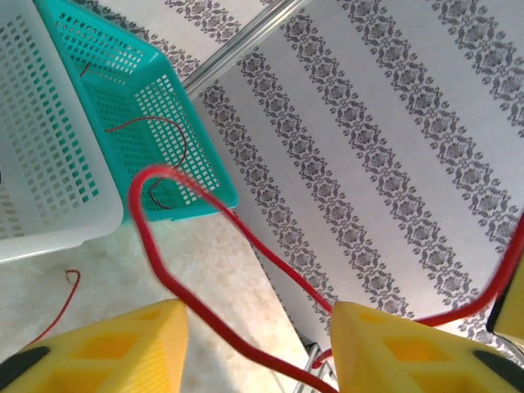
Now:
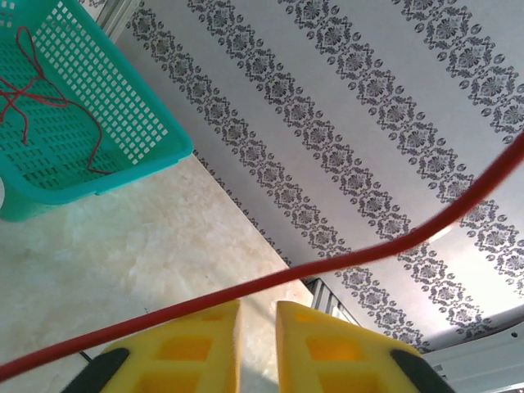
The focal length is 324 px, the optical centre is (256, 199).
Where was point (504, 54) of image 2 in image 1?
[500, 179]
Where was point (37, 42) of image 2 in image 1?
[138, 98]
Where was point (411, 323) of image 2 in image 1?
out of view
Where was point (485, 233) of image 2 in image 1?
[475, 330]
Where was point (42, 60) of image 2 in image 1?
[137, 112]
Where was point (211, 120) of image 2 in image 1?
[250, 182]
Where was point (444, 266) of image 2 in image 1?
hidden
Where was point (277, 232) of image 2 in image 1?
[286, 291]
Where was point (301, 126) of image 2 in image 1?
[325, 202]
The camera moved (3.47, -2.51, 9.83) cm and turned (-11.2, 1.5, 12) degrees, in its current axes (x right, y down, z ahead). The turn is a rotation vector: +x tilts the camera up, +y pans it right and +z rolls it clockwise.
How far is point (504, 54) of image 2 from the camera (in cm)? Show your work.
Match in image 1: (500, 179)
Lens distortion: small
With the camera's turn undone = (500, 179) rotated by (11.2, -1.5, -12) degrees = (482, 64)
Parallax in x = 482 - 504 = -22 px
Pixels from centre = 482 - 256 = 226 px
Depth = (focal length · move right - pixels from centre · move ahead) / parallax = (324 · 3.47 - 226 · 9.83) / (-22) = (1124.28 - 2221.58) / (-22) = -1097.3 / (-22) = 49.9 cm
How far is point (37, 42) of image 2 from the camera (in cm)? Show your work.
Match in image 1: (138, 98)
Lens distortion: small
With the camera's turn undone = (138, 98) rotated by (11.2, -1.5, -12) degrees = (92, 53)
Parallax in x = 92 - 37 = 55 px
Pixels from centre = 92 - 256 = -164 px
Depth = (focal length · move right - pixels from centre · move ahead) / parallax = (324 · 3.47 - (-164) · 9.83) / 55 = (1124.28 - (-1612.12)) / 55 = 2736.4 / 55 = 49.8 cm
